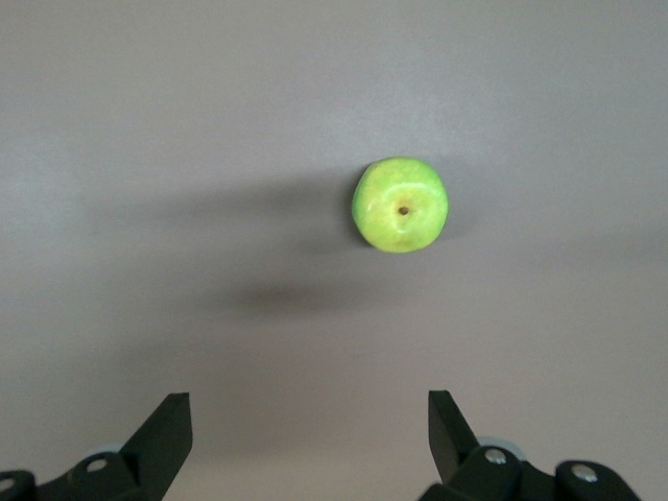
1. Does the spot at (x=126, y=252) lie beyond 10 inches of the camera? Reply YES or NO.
YES
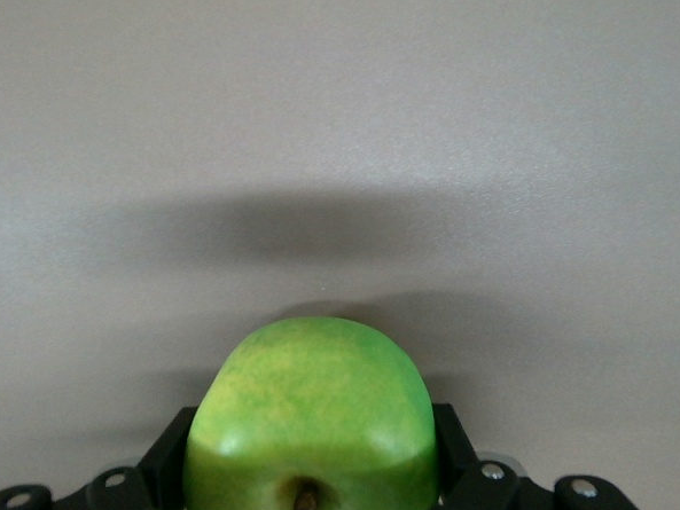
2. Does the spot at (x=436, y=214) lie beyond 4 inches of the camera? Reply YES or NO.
YES
